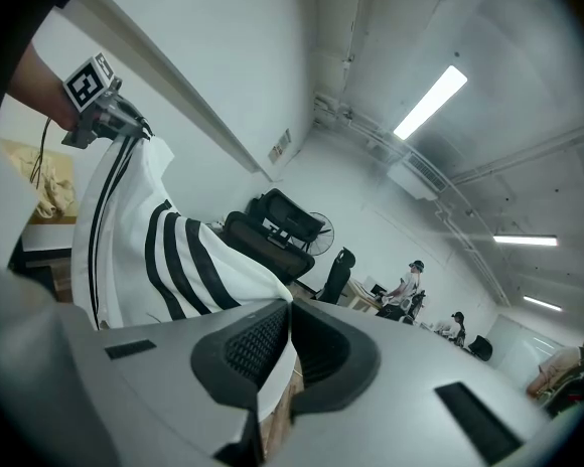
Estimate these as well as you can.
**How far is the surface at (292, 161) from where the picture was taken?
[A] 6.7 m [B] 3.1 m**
[B]

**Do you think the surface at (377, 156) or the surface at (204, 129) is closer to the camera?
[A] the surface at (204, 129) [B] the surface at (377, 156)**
[A]

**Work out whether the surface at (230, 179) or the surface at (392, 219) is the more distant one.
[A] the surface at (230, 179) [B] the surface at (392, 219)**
[B]

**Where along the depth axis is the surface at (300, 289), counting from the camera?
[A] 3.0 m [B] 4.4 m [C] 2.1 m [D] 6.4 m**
[A]

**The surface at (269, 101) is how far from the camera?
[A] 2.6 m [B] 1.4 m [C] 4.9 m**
[B]

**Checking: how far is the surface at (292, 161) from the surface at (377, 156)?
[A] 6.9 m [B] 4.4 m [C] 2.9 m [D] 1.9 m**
[D]

